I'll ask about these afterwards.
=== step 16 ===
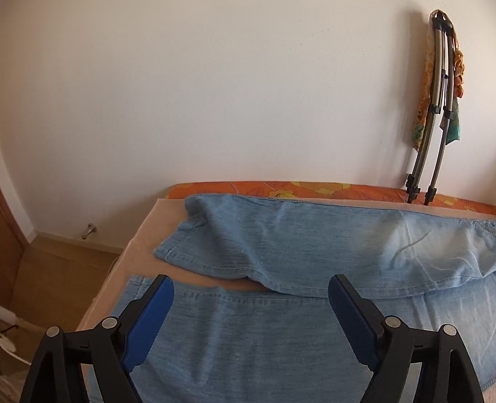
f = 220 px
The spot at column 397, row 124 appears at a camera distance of 436mm.
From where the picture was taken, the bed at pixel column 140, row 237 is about 439mm away.
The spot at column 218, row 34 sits 383mm from the camera.
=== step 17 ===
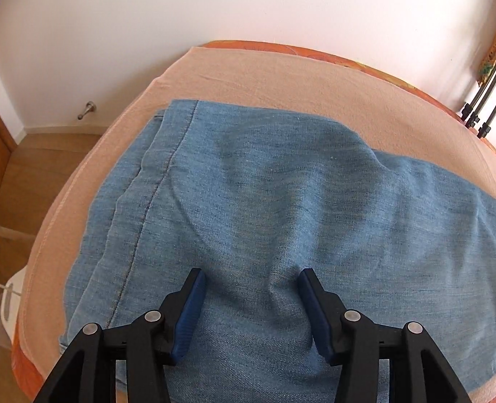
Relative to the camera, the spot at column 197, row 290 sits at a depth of 95mm.
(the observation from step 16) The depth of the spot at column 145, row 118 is 523mm.
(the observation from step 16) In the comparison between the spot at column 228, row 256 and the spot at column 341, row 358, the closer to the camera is the spot at column 341, row 358.
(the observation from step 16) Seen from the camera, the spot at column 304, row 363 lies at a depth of 204mm.
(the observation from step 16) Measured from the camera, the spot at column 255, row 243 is 380mm away.
